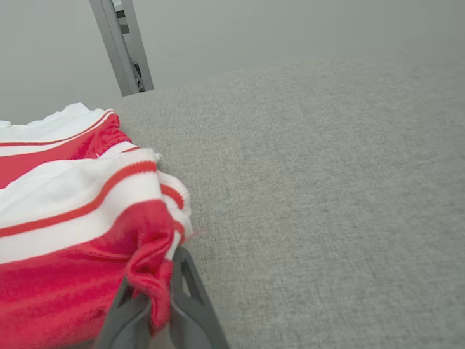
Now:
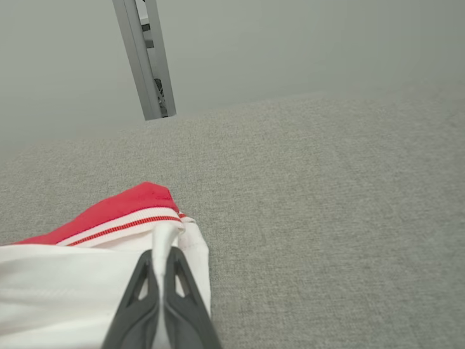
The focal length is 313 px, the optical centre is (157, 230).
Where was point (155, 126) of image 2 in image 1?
[129, 100]
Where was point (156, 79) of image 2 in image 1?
[133, 63]
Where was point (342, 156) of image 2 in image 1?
[307, 113]
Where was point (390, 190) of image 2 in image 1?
[351, 140]
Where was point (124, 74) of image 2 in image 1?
[100, 56]
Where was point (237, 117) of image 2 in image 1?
[208, 86]
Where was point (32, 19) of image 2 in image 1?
[2, 3]
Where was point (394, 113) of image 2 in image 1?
[360, 71]
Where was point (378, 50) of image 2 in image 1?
[352, 19]
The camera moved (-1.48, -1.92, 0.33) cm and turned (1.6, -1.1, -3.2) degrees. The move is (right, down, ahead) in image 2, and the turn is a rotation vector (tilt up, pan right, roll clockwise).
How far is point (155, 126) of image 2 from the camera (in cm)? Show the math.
In image 1: (129, 100)
Lens distortion: small
Corrected for the turn = (129, 100) rotated by (-1.6, 1.1, 3.2) degrees = (142, 109)
Disparity in y = 109 − 126 = -17 px
Pixels from centre = 109 − 230 = -121 px
Depth = (focal length × move down − pixels from centre × move ahead) / disparity = (313 × (-1.92) − (-121) × 0.33) / (-17) = (-600.96 − (-39.93)) / (-17) = -561.03 / (-17) = 33.0 cm
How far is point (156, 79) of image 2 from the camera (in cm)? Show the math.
In image 1: (133, 63)
Lens distortion: small
Corrected for the turn = (133, 63) rotated by (-1.6, 1.1, 3.2) degrees = (148, 73)
Disparity in x = 148 − 156 = -8 px, too small to triangulate
Depth by eye ≈ 60.5 cm
